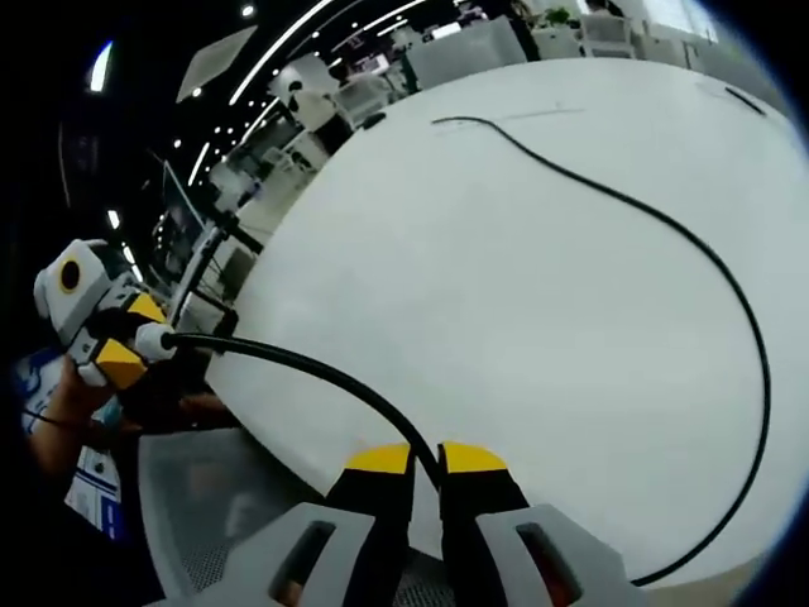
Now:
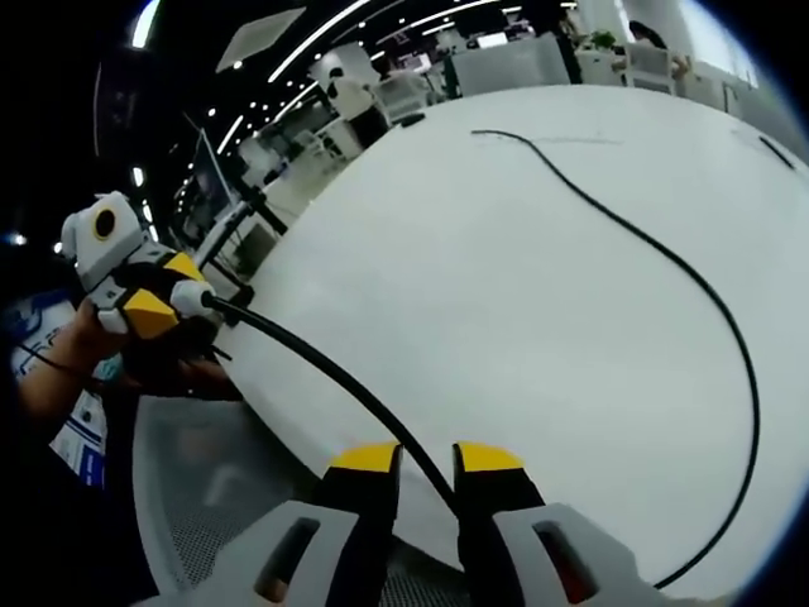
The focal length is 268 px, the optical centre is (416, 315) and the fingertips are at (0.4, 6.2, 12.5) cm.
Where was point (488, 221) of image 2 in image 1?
[457, 207]
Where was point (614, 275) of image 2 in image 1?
[599, 243]
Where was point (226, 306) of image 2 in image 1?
[202, 339]
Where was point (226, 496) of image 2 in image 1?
[242, 525]
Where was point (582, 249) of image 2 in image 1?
[560, 222]
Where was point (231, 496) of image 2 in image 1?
[245, 525]
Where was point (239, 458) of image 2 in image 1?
[248, 487]
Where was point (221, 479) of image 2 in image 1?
[233, 510]
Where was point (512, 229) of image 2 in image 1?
[482, 211]
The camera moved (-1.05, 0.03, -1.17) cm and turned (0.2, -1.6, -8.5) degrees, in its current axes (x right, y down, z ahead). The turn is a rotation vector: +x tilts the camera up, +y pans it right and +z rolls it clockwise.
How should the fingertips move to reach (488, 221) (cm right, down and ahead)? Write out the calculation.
In image 1: (457, 207)
Lens distortion: small
Corrected for the turn = (457, 207) rotated by (-0.2, 1.6, 8.5) degrees = (480, 215)
Shift in x = 480 - 488 = -8 px, too small to triangulate
Depth by eye ≈ 29.7 cm
Right of the camera ≈ 8.6 cm
Down from the camera ≈ -11.1 cm
From the fingertips = (right, down, depth) - fingertips = (8.6, -11.1, 29.7) - (0.4, 6.2, 12.5) = (8.2, -17.3, 17.2) cm
Between the fingers? no
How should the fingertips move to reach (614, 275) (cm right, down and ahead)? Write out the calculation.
In image 1: (599, 243)
Lens distortion: too large to triangulate
Depth by eye ≈ 18.6 cm
Right of the camera ≈ 17.4 cm
Down from the camera ≈ -3.5 cm
From the fingertips = (right, down, depth) - fingertips = (17.4, -3.5, 18.6) - (0.4, 6.2, 12.5) = (17.0, -9.7, 6.1) cm
Between the fingers? no
